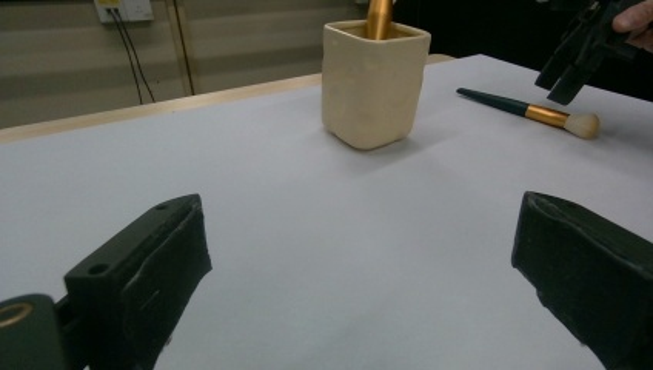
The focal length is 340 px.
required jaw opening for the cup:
0.096 m
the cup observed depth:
0.293 m
